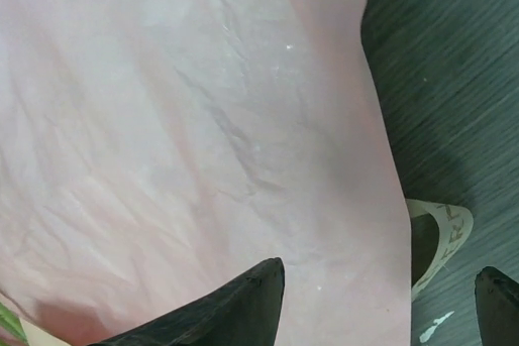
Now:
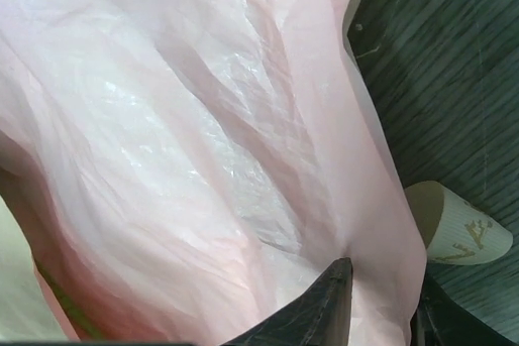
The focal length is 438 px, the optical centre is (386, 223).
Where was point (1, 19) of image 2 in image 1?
out of view
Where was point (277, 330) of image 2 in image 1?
on the gripper
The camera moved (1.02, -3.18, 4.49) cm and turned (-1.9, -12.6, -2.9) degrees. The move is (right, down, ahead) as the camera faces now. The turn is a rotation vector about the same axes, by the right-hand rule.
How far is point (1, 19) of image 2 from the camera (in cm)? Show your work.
In image 1: out of view, so can't triangulate
Estimated depth: about 18.6 cm
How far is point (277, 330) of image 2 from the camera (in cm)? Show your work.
In image 1: it moves with the camera, so can't triangulate
Estimated depth: about 8.7 cm
